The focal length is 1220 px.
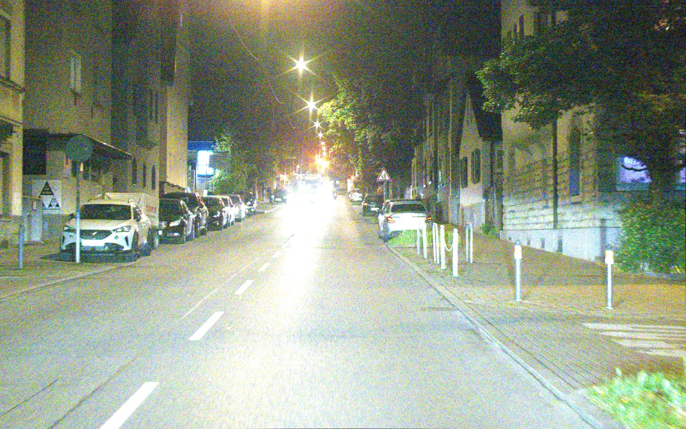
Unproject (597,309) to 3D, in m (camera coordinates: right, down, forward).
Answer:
(3.59, 1.37, 17.09)

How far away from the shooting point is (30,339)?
13363 mm

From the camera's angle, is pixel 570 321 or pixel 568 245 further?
pixel 568 245

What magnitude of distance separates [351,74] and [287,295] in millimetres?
47340

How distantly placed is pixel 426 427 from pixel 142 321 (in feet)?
24.4

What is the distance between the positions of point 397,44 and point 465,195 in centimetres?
850

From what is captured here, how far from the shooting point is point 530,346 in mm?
12701

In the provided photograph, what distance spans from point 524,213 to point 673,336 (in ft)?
87.5

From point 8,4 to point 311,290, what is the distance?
542 inches

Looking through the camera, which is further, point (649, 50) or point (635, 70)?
point (649, 50)

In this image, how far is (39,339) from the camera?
43.8ft

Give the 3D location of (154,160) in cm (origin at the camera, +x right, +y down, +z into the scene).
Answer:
(-862, -228, 5681)

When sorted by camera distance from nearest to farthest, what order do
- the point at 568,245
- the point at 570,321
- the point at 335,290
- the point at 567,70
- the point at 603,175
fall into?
the point at 570,321
the point at 335,290
the point at 567,70
the point at 603,175
the point at 568,245

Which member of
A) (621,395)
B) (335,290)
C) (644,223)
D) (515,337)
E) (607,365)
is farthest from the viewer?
(644,223)

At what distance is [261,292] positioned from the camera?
65.1 feet

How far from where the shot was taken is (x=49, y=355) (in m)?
12.0

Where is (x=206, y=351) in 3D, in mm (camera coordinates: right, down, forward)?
(-1374, 1431, 12507)

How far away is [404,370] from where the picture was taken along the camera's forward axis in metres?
11.0

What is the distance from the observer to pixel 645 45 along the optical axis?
22.3 meters

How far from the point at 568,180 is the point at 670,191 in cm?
779

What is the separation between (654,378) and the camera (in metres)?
10.4

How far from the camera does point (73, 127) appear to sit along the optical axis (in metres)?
40.4

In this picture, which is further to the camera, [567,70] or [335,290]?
[567,70]
